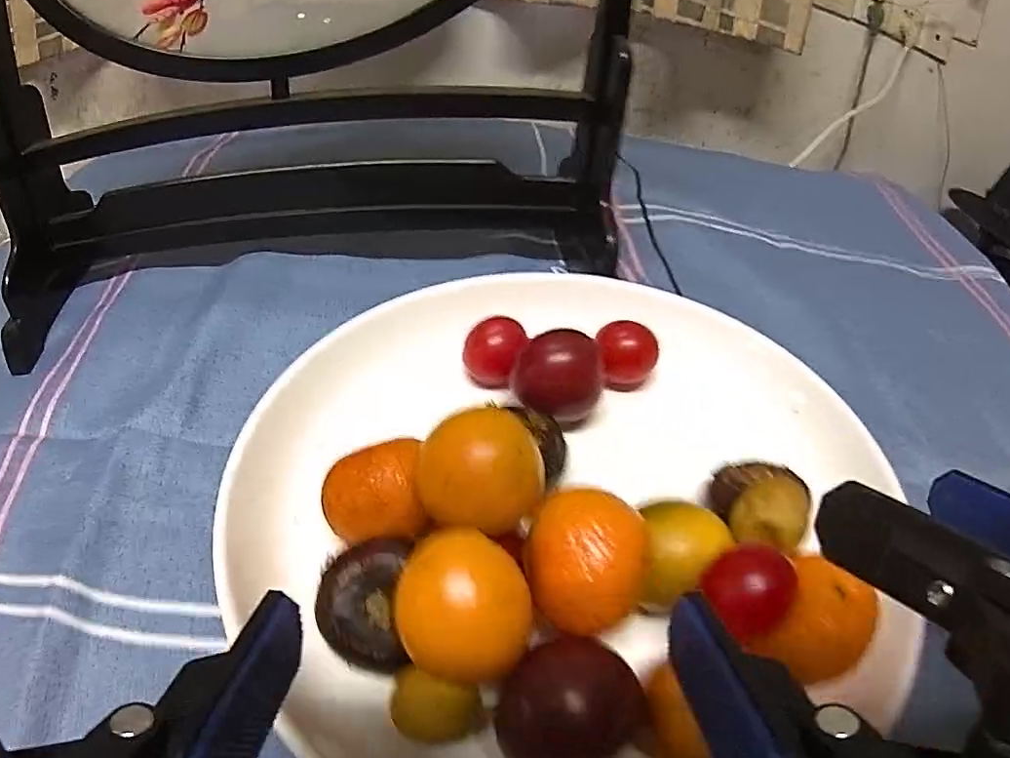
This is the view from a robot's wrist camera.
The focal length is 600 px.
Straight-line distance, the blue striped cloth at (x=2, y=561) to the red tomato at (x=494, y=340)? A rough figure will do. Approx. 236 mm.
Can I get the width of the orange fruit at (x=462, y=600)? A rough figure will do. Approx. 34 mm.
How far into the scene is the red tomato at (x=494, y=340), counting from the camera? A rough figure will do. Approx. 254 mm.
